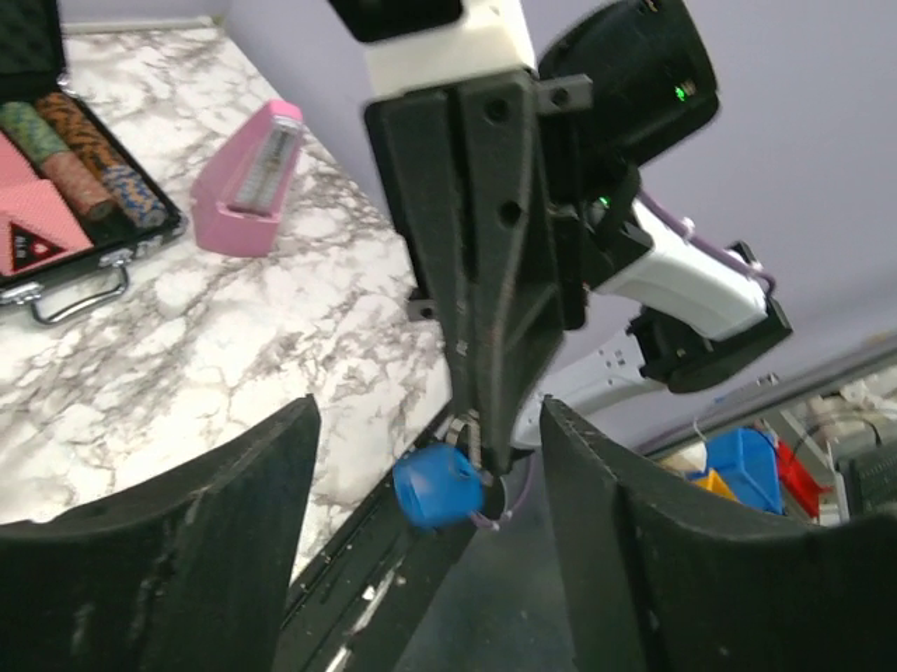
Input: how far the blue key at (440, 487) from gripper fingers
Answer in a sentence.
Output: Distance from the claw tips to the blue key at (440, 487) is estimated at 2.4 centimeters.
